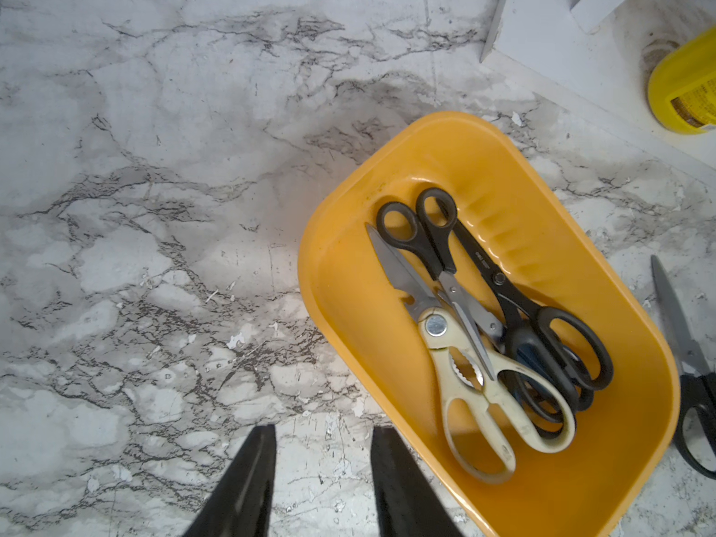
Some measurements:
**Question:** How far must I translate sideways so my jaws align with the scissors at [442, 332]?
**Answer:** Right: 8.6 centimetres

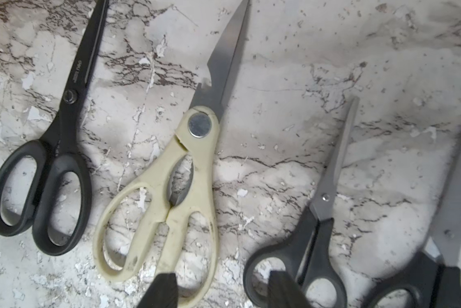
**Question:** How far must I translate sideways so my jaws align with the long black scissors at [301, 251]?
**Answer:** Right: 5.3 centimetres

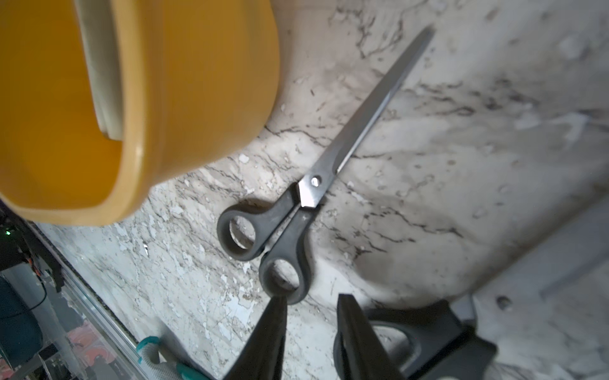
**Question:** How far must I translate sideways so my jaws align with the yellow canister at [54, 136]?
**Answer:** Left: 15.3 centimetres

